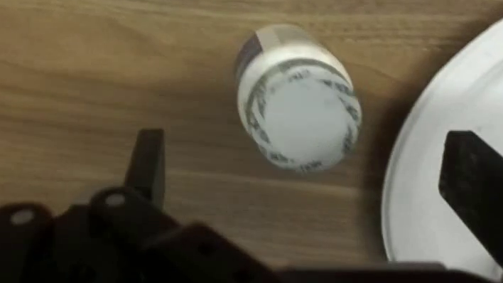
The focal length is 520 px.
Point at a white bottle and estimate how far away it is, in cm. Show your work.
Pixel: (300, 113)
Endpoints: (241, 120), (349, 76)
Span in pixels = sqrt((349 - 241)**2 + (120 - 76)**2) = 117 px
Real span ~ 4.1 cm
Distance = focal length * real span / span in pixels = 520 * 4.1 / 117 = 18.2 cm
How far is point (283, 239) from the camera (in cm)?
28.6
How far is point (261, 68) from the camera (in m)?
0.191
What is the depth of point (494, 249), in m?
0.132
